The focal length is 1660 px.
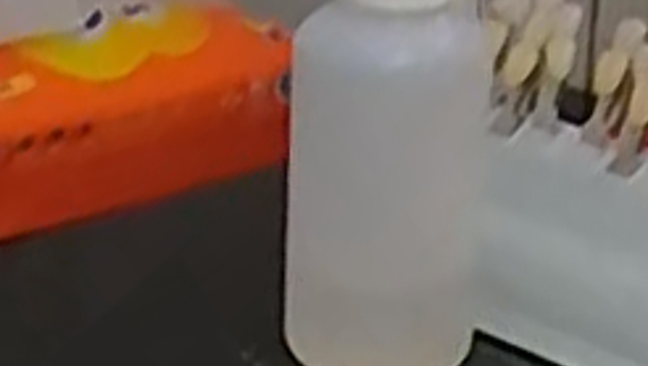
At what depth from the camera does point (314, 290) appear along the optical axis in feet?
1.326

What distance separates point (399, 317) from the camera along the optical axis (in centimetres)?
41.1

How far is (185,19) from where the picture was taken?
2.292ft

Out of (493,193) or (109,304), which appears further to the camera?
(109,304)

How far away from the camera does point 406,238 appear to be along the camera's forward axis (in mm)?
403

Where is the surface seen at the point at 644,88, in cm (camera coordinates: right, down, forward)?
(8.2, -2.4, 42.8)

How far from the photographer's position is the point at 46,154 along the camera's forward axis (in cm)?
64.5

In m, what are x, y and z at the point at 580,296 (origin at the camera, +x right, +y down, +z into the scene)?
(0.065, 0.029, 0.420)

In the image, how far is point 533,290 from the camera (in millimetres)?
417

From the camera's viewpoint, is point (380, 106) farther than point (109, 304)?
No

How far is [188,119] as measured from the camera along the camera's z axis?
0.701 m

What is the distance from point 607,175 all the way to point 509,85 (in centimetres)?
4.1

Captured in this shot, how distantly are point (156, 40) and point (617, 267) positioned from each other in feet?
1.057

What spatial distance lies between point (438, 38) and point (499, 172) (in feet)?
0.133

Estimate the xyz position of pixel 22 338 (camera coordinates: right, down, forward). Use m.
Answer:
(-0.085, 0.044, 0.461)

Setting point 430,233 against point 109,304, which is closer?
point 430,233

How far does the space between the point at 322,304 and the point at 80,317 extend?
0.285 ft

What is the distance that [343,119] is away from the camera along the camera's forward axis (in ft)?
1.266

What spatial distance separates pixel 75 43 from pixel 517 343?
0.306 meters

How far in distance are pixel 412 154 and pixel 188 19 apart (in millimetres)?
323

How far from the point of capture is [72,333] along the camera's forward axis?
0.457 m
